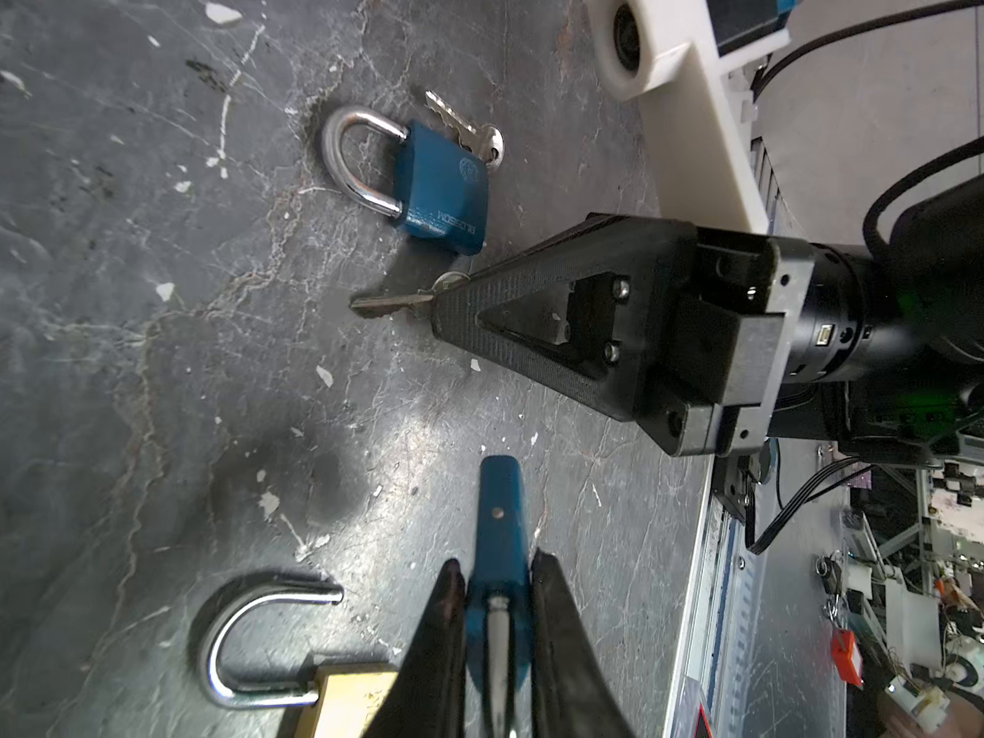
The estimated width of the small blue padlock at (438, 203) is 35 millimetres.
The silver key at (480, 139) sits 178 millimetres from the camera.
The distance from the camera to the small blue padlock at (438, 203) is 150 millimetres.
